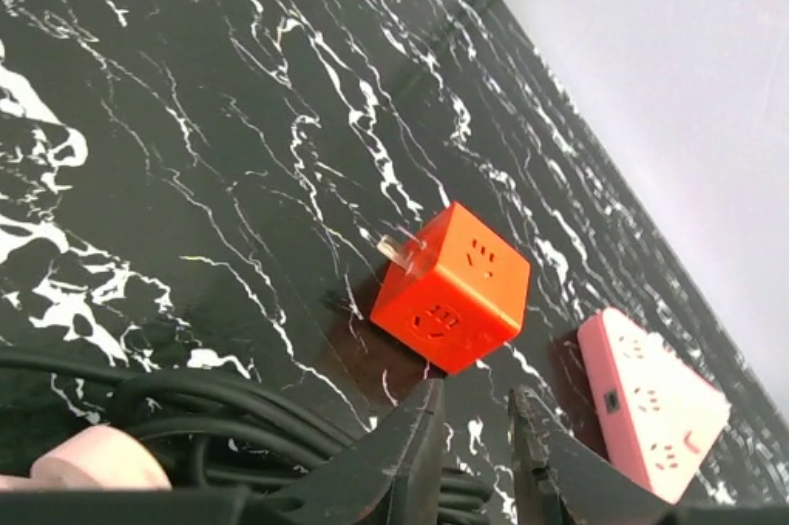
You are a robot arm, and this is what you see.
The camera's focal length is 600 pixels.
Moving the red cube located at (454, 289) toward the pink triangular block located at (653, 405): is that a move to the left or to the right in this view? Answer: right
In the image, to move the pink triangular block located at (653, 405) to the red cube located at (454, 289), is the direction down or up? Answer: up
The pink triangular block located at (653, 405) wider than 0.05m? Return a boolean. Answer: true
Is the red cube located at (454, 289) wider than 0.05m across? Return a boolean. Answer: true
